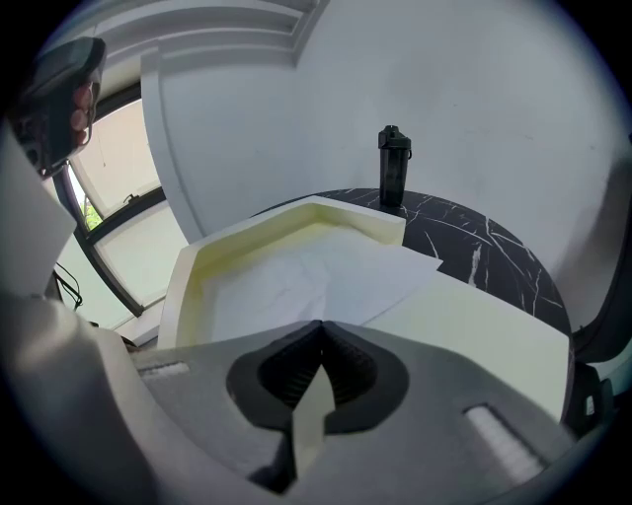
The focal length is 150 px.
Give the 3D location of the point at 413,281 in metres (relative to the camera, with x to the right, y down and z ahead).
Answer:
(0.132, 0.046, 0.184)

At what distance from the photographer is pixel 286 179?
1.123 meters

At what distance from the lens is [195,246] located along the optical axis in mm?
233

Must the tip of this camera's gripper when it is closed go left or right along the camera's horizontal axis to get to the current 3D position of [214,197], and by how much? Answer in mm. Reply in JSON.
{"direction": "left", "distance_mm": 701}

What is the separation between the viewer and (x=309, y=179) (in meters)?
1.227

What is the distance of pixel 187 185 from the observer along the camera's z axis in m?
0.735

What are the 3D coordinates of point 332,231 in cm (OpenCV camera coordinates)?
(2.8, -3.4, 29.8)

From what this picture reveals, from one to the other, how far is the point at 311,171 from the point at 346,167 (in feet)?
1.264

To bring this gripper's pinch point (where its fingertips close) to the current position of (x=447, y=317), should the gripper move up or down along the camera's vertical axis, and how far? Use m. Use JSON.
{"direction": "down", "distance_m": 0.029}

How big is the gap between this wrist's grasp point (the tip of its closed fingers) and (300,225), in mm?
245

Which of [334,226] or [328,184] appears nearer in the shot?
[334,226]

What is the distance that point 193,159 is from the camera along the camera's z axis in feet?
2.264

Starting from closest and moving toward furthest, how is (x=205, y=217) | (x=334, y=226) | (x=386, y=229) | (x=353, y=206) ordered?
(x=386, y=229) → (x=353, y=206) → (x=334, y=226) → (x=205, y=217)

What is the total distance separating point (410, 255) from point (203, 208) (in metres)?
1.164

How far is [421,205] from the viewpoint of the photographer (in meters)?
0.408

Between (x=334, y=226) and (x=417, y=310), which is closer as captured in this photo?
(x=417, y=310)

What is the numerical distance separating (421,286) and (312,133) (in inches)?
49.21

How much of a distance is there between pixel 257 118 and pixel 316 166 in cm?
57.3

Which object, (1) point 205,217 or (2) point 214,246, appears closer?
(2) point 214,246

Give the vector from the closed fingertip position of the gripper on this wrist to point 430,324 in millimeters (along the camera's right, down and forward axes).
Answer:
(135, 34, 30)

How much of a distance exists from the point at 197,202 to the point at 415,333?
3.969 feet

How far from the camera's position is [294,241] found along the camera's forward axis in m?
0.295

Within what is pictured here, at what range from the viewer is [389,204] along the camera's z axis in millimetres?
425

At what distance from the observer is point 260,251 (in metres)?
0.284

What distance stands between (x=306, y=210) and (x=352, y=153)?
2.496ft

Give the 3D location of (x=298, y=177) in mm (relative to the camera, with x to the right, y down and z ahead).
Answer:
(-162, -596, 1169)

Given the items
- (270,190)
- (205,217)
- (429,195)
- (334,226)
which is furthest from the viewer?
(270,190)
